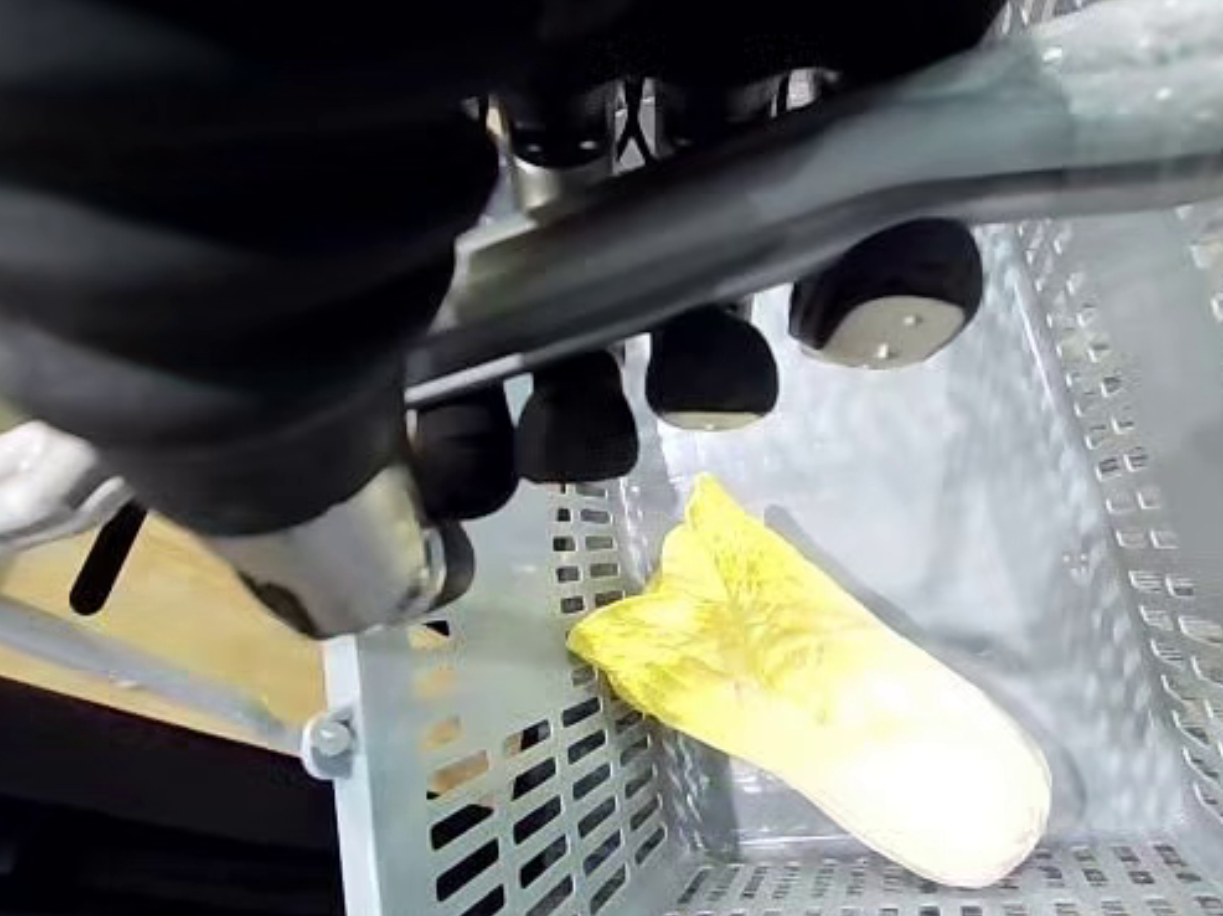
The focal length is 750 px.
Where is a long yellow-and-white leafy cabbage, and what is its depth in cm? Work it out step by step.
Position in the image: (832, 703)
Opposite edges: (774, 776), (890, 628)
Apparent size = sqrt((890 - 774)^2 + (776 - 628)^2) = 188 px
Actual size ≈ 7.2 cm
Distance = focal length * actual size / apparent size = 750 * 7.2 / 188 = 28.7 cm
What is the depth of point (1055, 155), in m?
0.07
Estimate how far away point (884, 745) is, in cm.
27.7
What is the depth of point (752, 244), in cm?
7.9
